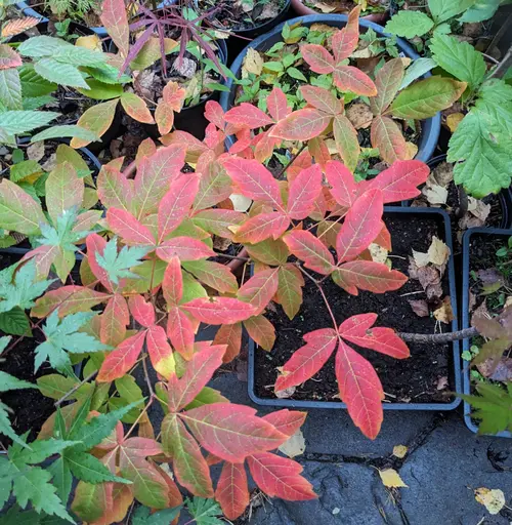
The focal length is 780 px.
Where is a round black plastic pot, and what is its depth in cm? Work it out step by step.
Position in the image: (337, 23)
Opposite edges: (255, 39), (439, 113)
Size in pixels = sqrt((439 - 255)**2 + (113 - 39)**2) = 198 px
Physical size ~ 28.8 cm
Distance = focal length * physical size / size in pixels = 780 * 28.8 / 198 = 113.5 cm
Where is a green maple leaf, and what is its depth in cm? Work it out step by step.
Position in the image: (66, 340)
Opposite edges: (35, 360), (95, 314)
Size in pixels = sqrt((95 - 35)**2 + (360 - 314)**2) = 76 px
Physical size ~ 6.7 cm
Distance = focal length * physical size / size in pixels = 780 * 6.7 / 76 = 68.8 cm
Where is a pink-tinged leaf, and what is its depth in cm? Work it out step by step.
Position in the image: (231, 431)
Opposite edges: (179, 415), (283, 442)
Size in pixels = sqrt((283 - 179)**2 + (442 - 415)**2) = 107 px
Physical size ~ 9.5 cm
Distance = focal length * physical size / size in pixels = 780 * 9.5 / 107 = 69.3 cm
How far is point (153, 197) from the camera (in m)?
0.780
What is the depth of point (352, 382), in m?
0.727
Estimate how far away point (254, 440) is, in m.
0.689
